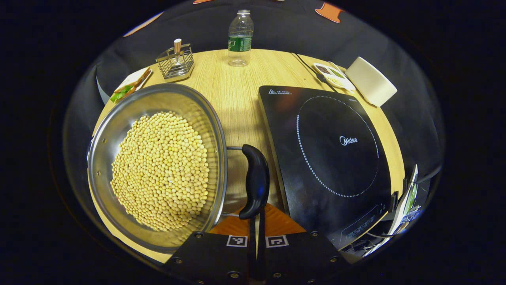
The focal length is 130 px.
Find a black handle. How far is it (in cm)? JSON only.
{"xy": [257, 176], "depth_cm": 10.7}
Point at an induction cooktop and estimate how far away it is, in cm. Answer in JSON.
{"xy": [325, 143], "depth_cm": 14.6}
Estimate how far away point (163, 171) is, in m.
0.150
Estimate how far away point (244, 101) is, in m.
0.225
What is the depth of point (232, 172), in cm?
16.7
